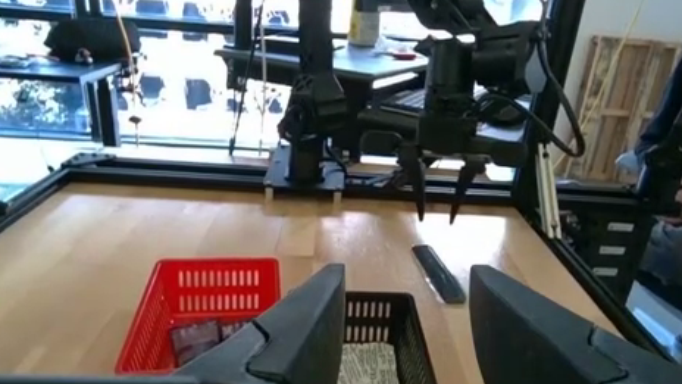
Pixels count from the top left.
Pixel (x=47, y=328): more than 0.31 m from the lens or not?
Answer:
yes
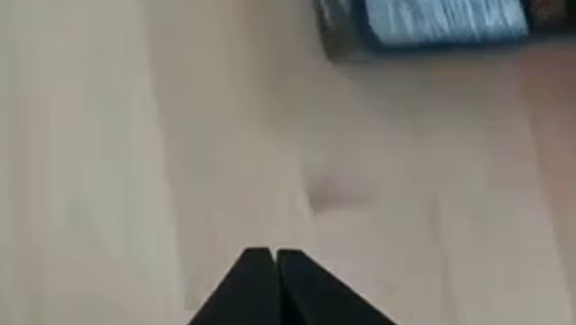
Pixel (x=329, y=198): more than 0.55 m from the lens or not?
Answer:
no
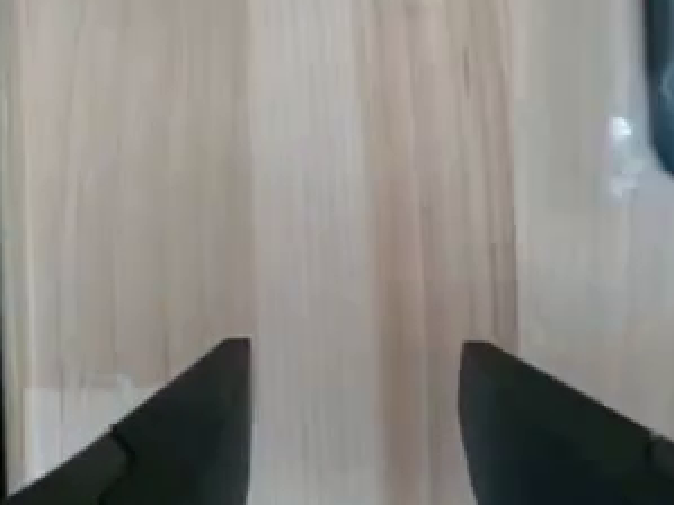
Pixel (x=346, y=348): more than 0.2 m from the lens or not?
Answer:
no
